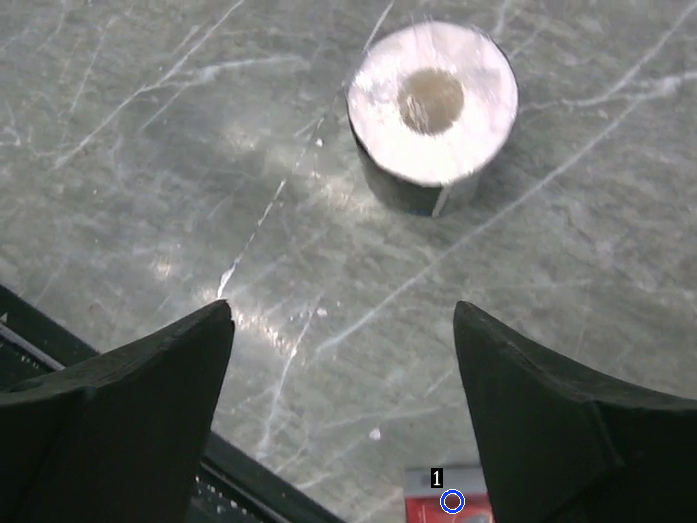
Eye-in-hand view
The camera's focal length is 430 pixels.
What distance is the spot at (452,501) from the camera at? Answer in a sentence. The camera depth at the spot at (452,501) is 29.3cm.
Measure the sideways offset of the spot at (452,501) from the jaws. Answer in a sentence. Lining my fingers up with the spot at (452,501) takes a sideways move of 7.1cm to the right.
